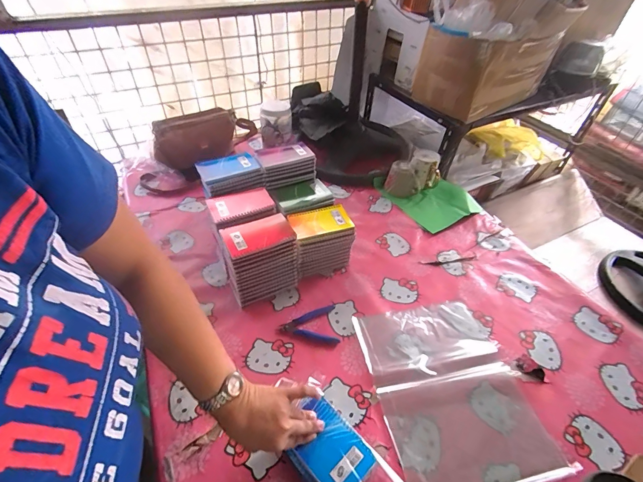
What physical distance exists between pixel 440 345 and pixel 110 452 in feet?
1.863

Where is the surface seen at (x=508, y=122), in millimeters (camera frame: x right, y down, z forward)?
(748, -474, 1325)

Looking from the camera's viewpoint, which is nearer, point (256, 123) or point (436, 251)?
point (436, 251)

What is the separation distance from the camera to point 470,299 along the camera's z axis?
726 mm

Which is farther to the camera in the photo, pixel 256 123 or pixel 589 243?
pixel 589 243

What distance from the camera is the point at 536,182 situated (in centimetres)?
142.9

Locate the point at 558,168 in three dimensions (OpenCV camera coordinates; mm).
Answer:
(1104, -338, 1543)

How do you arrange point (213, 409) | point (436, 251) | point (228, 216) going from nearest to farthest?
point (213, 409) → point (228, 216) → point (436, 251)

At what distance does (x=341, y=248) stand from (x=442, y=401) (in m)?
0.350

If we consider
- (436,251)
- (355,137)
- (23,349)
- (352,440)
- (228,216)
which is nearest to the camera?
(23,349)

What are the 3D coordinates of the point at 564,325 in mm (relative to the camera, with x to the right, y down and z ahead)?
(500, 175, 683)

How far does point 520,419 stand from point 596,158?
1393 mm

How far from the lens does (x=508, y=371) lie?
61.0 cm

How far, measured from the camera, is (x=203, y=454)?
50.7 centimetres

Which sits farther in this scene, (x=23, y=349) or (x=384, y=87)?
(x=384, y=87)

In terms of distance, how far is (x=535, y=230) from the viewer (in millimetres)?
1331

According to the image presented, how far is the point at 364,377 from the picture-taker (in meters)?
0.597

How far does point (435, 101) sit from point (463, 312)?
2.162ft

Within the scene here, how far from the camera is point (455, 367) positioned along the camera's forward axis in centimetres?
61.3

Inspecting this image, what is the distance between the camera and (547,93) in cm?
121.9

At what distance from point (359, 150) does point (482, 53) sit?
42.6 centimetres

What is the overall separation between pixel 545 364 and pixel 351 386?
37.0 centimetres

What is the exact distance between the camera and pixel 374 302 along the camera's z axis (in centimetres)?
71.6
